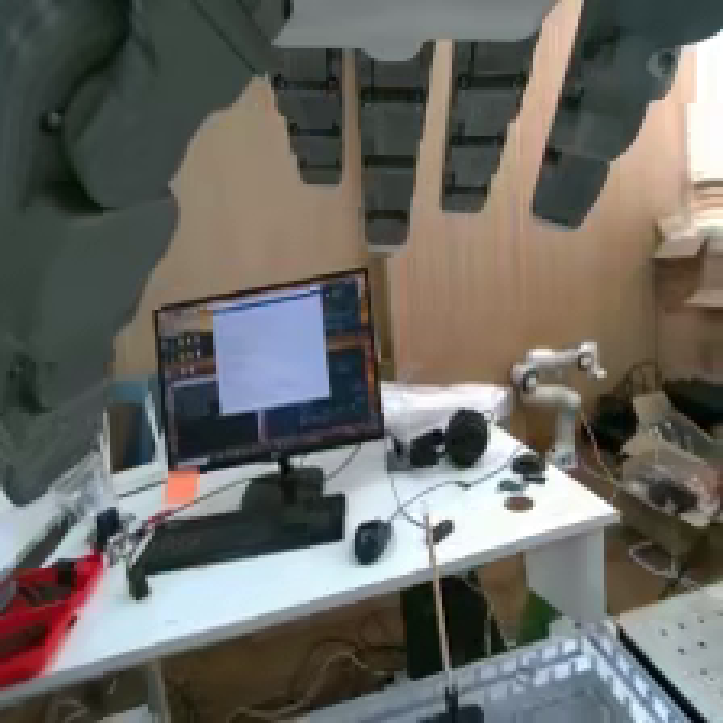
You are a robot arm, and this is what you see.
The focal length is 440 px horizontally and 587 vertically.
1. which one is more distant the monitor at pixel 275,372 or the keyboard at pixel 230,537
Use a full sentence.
Comparing the monitor at pixel 275,372 with the keyboard at pixel 230,537, the object at greater depth is the monitor.
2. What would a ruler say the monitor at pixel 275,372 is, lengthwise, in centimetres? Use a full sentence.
The maximum extent of the monitor at pixel 275,372 is roughly 52.1cm.
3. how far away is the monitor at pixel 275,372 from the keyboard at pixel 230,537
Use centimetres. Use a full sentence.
The actual distance between the keyboard at pixel 230,537 and the monitor at pixel 275,372 is close to 30.9cm.
